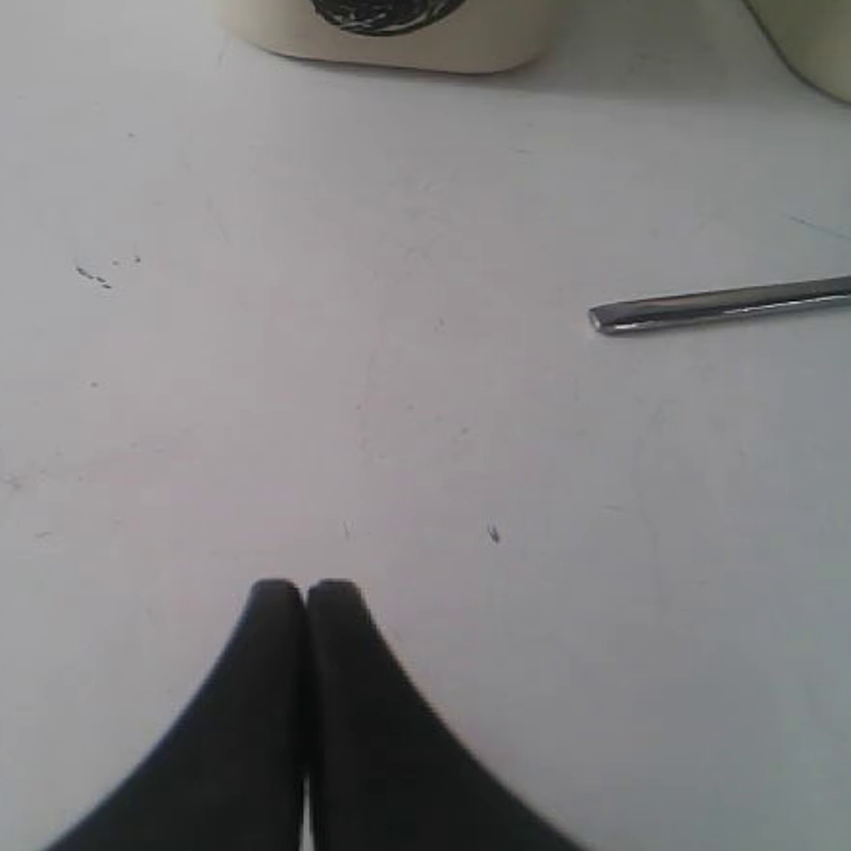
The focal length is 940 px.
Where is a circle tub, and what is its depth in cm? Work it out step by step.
Pixel: (390, 20)
Edges: (225, 25), (556, 25)
Apparent size = 556 - 225 = 331 px
True size ~ 13.9 cm
Depth = focal length * true size / apparent size = 940 * 13.9 / 331 = 39.5 cm
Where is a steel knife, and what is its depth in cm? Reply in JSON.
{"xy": [746, 300], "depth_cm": 32.9}
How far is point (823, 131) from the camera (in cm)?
41.5
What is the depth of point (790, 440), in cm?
28.9
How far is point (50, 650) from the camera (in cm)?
21.9
